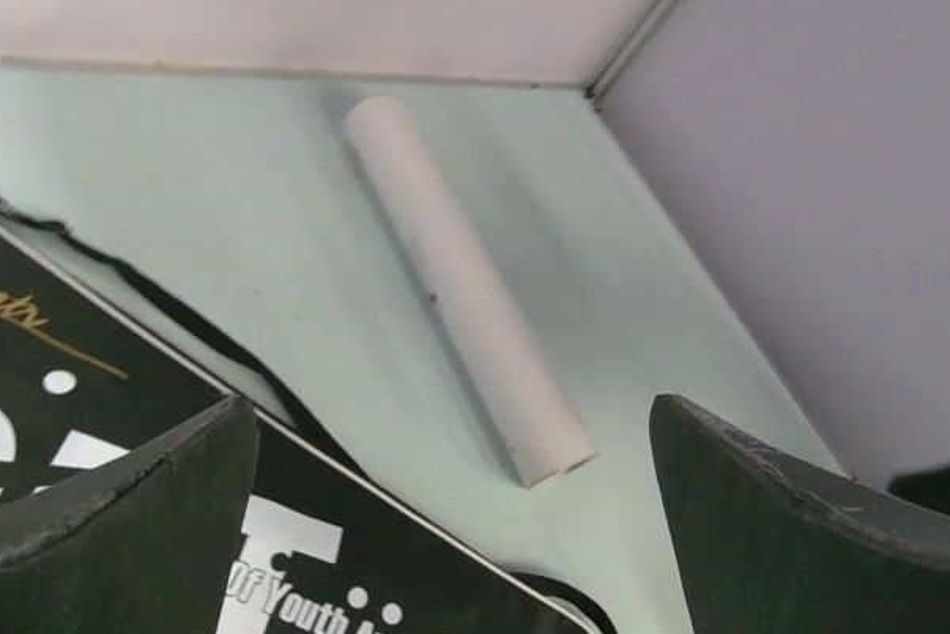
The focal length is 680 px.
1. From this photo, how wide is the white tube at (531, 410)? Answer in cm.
6.0cm.
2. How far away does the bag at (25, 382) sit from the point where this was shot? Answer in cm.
39.3cm.
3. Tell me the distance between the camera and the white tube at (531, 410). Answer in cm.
53.7cm.
